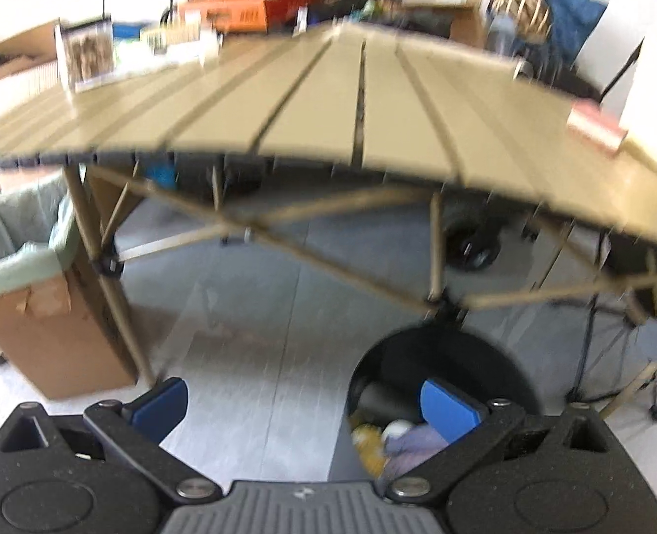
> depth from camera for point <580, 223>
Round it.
Around 19 centimeters.
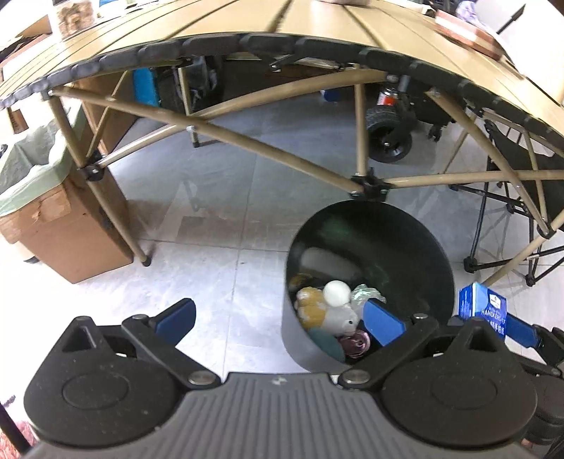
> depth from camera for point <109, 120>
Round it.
Around 72 centimeters.
